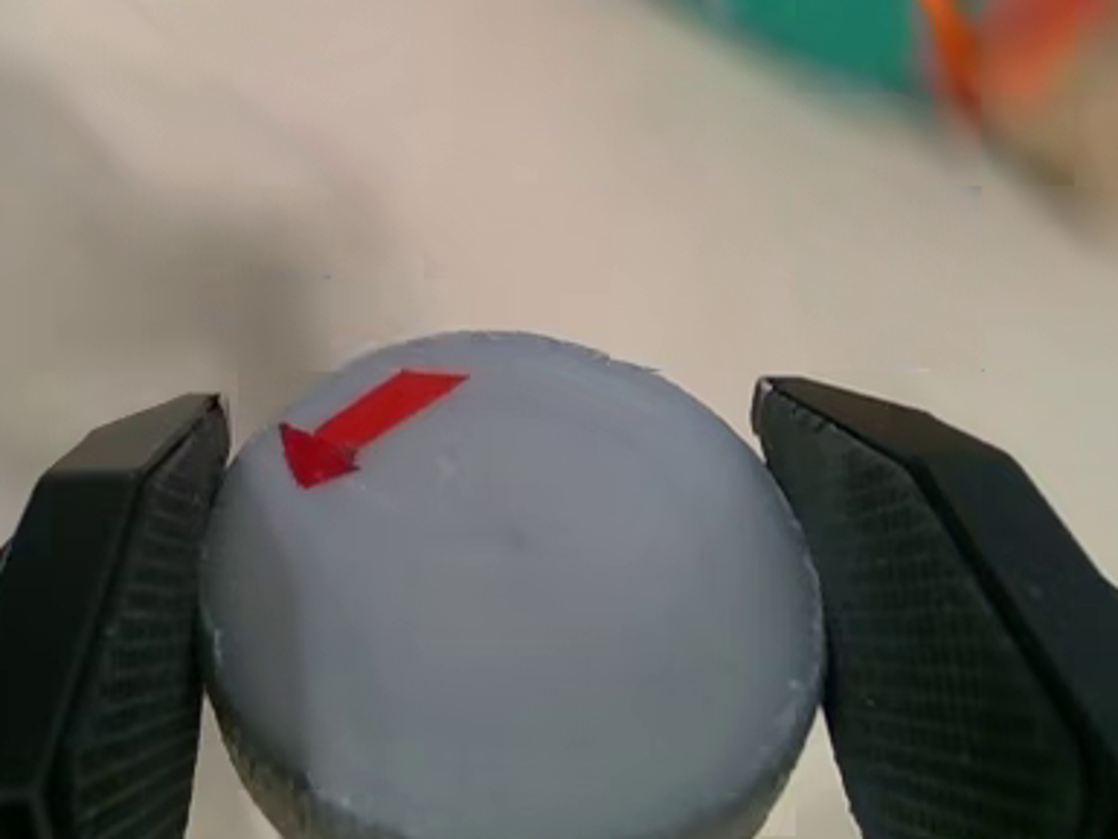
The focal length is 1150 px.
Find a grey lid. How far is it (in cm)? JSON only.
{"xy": [518, 651], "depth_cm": 7.9}
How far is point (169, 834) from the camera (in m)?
0.076
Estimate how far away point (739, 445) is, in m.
0.097
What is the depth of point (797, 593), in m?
0.086
